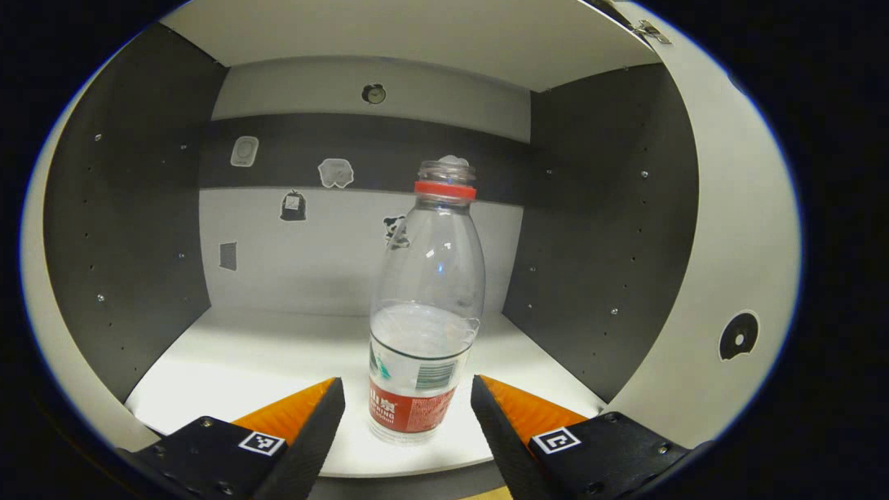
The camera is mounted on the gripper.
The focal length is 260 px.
the white shelf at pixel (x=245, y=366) z-depth (mm): 222
width (the bottle) (mm): 59
sensor-to-bottle distance (mm): 119
